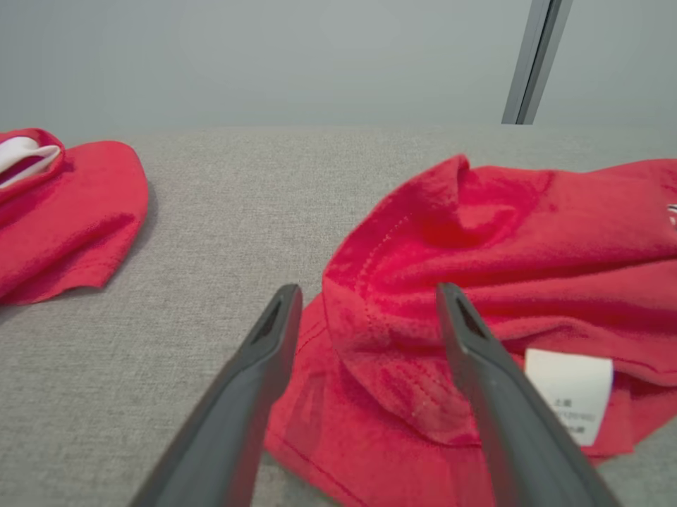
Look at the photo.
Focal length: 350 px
The 3D distance between pixel (3,153) and pixel (500,96) comes to 64.5 cm.
The distance from the camera to pixel (3,153) is 20.6 cm.
Pixel (500,96) appears at a camera distance of 58.6 cm.
As far as I can tell, pixel (165,220) is 23.3 cm from the camera.
The depth at pixel (76,467) is 12.8 cm.
Between pixel (604,293) and pixel (104,438), the object deeper in the scene is pixel (104,438).
From pixel (613,106) to pixel (165,220) it is 75.7 cm.
